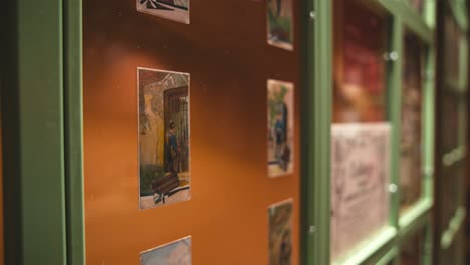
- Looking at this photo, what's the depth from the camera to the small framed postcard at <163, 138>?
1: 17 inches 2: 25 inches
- 2: 25 inches
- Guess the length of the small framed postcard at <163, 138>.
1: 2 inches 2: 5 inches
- 2: 5 inches
